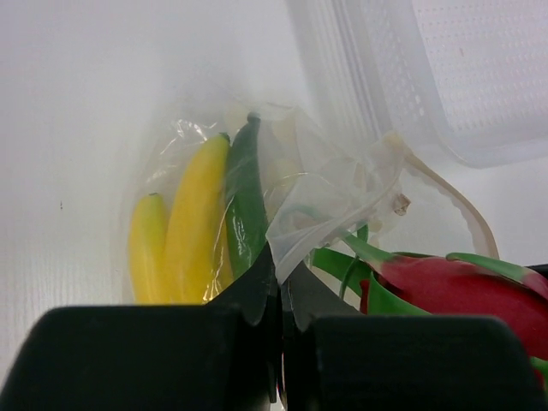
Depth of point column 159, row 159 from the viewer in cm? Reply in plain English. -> 28.5cm, roughly.
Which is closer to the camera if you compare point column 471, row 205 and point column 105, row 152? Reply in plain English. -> It looks like point column 105, row 152 is nearer.
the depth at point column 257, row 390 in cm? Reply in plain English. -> 6.4cm.
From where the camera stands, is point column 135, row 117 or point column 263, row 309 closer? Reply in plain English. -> Point column 263, row 309 is nearer.
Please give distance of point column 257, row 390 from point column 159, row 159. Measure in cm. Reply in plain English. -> Close to 25.3cm.
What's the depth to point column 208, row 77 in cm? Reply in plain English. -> About 30.3cm from the camera.
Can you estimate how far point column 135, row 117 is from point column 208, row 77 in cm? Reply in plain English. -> Looks like 7.4cm.
